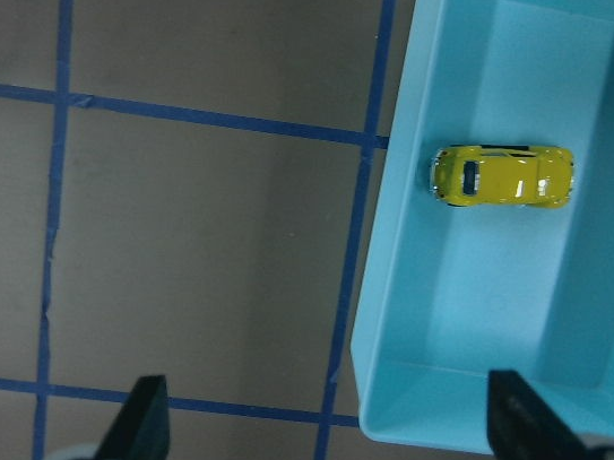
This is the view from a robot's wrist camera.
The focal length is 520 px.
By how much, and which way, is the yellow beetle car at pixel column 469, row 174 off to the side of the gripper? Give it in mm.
123 mm to the right

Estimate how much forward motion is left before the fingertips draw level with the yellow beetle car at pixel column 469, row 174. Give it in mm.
230 mm

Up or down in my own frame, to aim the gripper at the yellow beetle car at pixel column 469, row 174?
up

